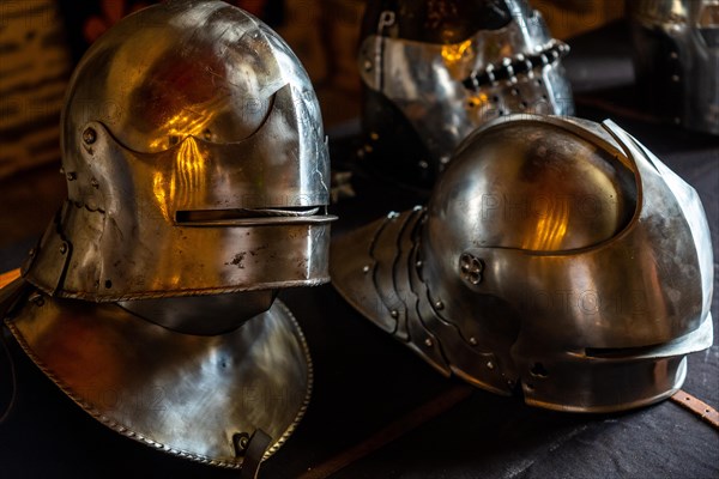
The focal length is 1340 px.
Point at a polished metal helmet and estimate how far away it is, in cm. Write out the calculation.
Location: (543, 266)
Opposite edges: (331, 252), (712, 280)
Size in the image = sqrt((712 - 331)^2 + (280 - 252)^2) = 382 px
Actual size ≈ 37.0 cm
Distance from the camera = focal length * actual size / size in the image = 1340 * 37.0 / 382 = 129.8 cm
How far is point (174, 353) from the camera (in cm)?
128.6
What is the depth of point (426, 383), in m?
1.420
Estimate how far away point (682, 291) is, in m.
1.269
